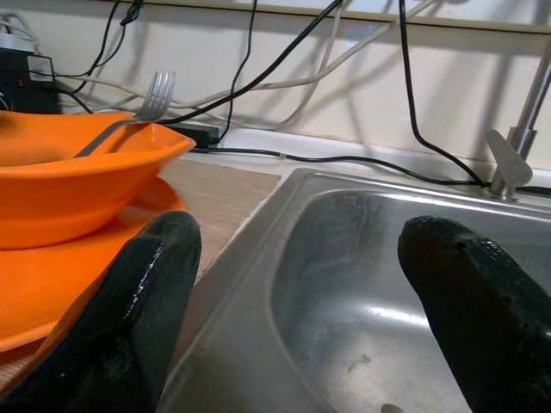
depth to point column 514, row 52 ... 0.45 metres.
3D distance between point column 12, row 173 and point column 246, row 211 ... 0.19 metres.
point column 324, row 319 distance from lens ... 0.43 metres.
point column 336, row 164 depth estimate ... 0.52 metres.
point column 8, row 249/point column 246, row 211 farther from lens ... Point column 246, row 211.
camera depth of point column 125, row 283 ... 0.06 metres.
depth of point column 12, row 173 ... 0.13 metres.
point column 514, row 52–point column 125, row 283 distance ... 0.56 metres.
